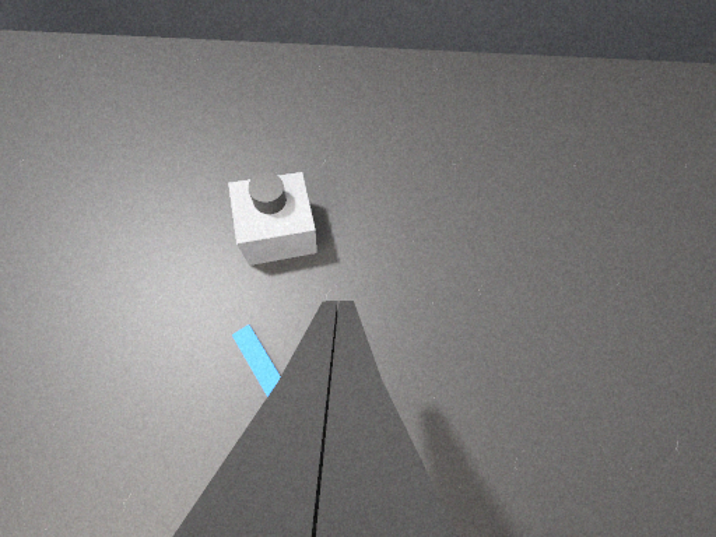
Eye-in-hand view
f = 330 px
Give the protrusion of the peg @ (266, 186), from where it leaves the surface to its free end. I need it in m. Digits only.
0.02

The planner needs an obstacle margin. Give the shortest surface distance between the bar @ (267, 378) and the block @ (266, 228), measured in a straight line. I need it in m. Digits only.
0.06

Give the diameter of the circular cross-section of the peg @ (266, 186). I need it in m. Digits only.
0.03

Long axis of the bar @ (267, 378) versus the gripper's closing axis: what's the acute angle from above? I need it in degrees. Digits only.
56

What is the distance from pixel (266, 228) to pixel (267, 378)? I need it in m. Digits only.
0.13

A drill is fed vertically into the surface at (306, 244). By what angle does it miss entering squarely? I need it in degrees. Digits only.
90

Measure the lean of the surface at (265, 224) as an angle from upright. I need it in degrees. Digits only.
90

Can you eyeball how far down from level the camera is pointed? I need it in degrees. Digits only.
68

